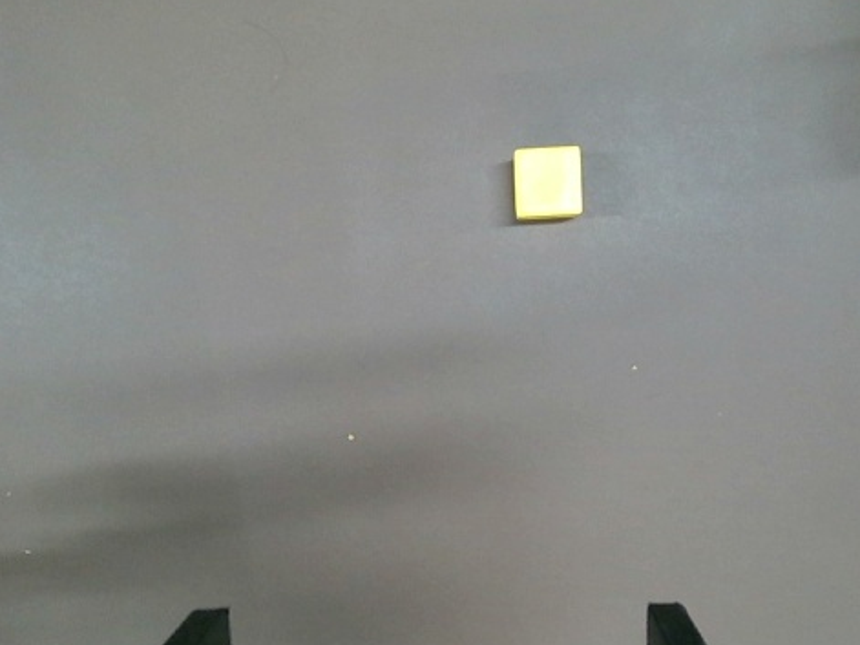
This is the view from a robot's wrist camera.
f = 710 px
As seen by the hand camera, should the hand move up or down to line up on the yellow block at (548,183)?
Up
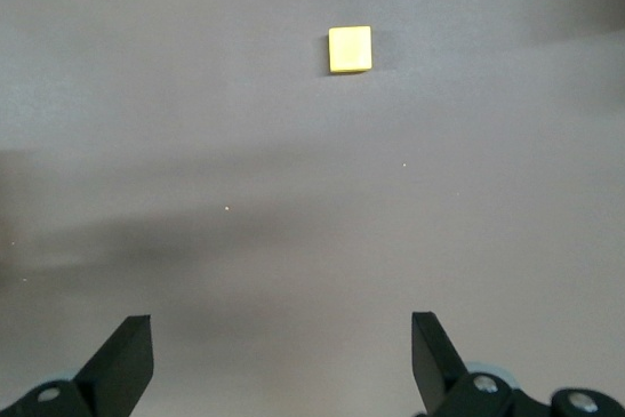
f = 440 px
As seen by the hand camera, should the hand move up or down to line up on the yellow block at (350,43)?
Up
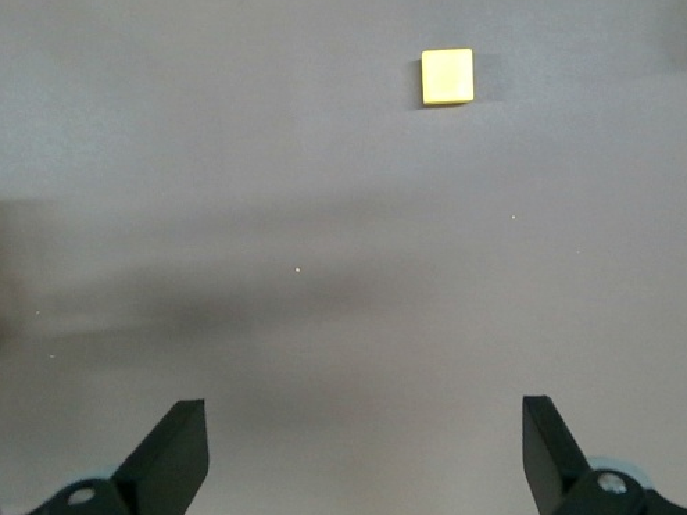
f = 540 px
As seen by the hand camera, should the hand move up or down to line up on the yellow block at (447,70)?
Up
